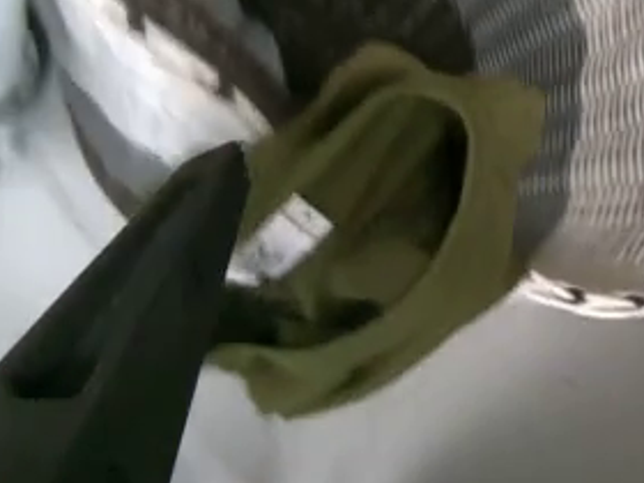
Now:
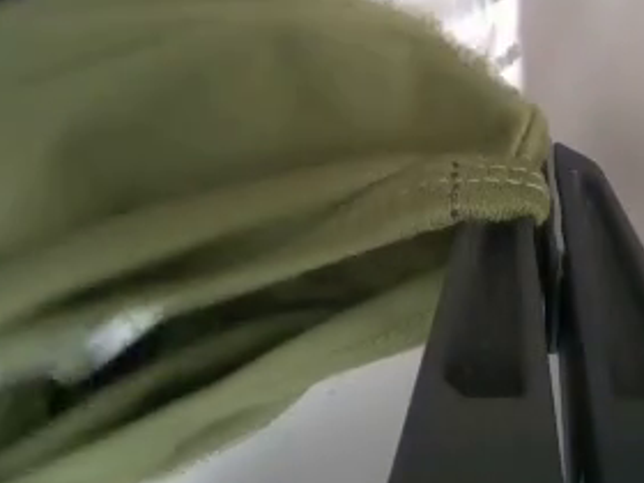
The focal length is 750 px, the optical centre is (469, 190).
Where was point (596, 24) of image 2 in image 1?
out of view
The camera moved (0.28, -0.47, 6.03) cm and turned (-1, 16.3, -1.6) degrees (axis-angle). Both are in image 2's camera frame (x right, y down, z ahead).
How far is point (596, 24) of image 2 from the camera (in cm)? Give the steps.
In image 1: out of view, so can't triangulate
Depth ≈ 90.4 cm
